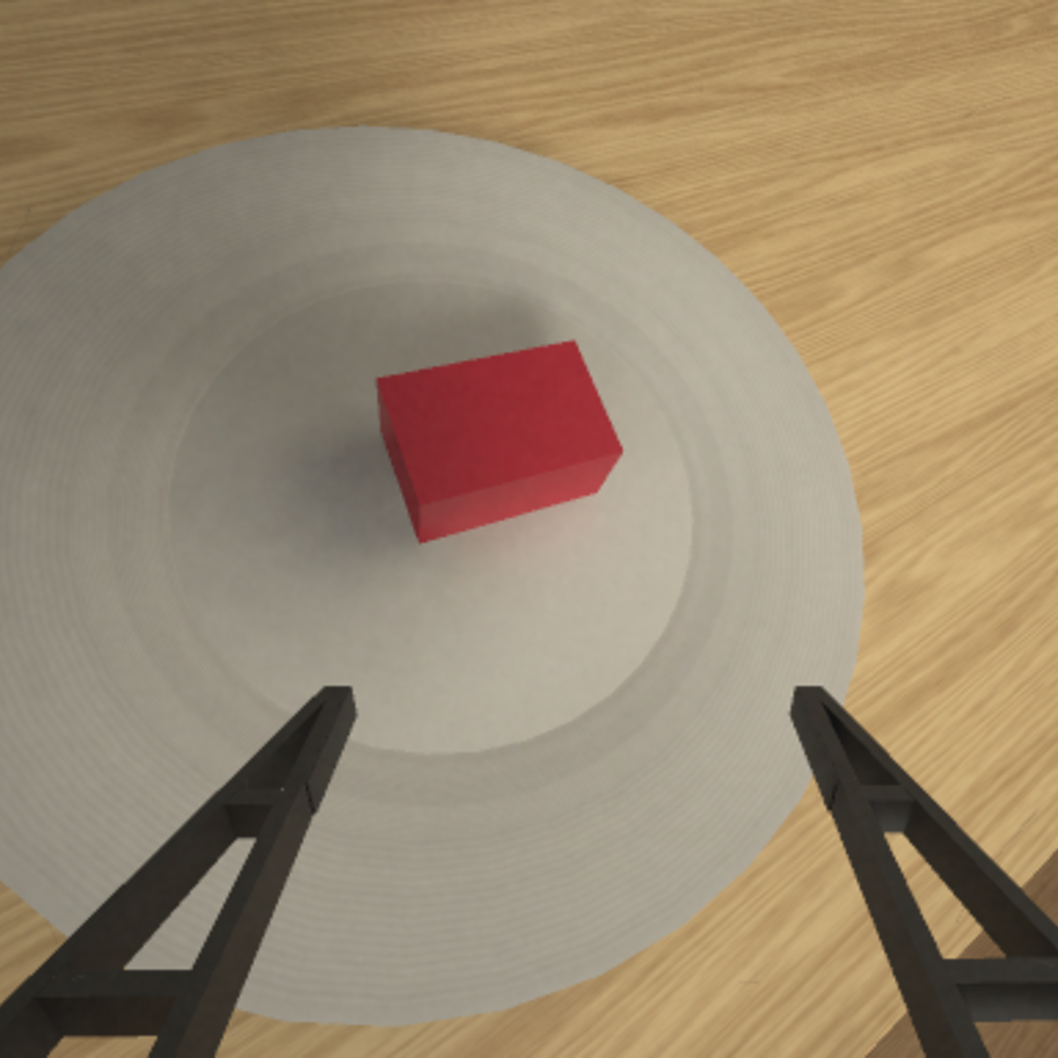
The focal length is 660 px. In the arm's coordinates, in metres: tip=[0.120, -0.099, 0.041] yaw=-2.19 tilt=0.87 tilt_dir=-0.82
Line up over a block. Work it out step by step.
Block: pixel (494, 436)
Going straight down, the gripper lands at: (523, 725)
Error right in the picture ~ -0.015 m
Error up in the picture ~ 0.069 m
Picture right, in the arm's axes = (cos(yaw), sin(yaw)) = (cos(-2.19), sin(-2.19)) = (-0.580, -0.814)
Picture up, in the arm's axes = (-sin(yaw), cos(yaw)) = (0.814, -0.580)
Move = error right * picture right + error up * picture up = -0.015 * (-0.580, -0.814) + 0.069 * (0.814, -0.580) = (0.065, -0.028) m
Target = tip + move = (0.120, -0.099) + (0.065, -0.028) = (0.185, -0.127) m
Distance to move = sqrt(0.065**2 + (-0.028)**2) = 0.071 m
Lined up already (within 0.02 m)? 0.071 >= 0.02, so no
